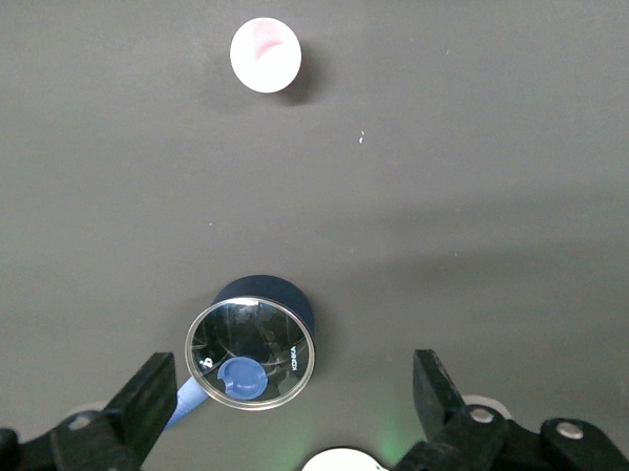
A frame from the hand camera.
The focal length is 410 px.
- the dark blue saucepan at 257,345 from gripper fingertips: 38.5 cm
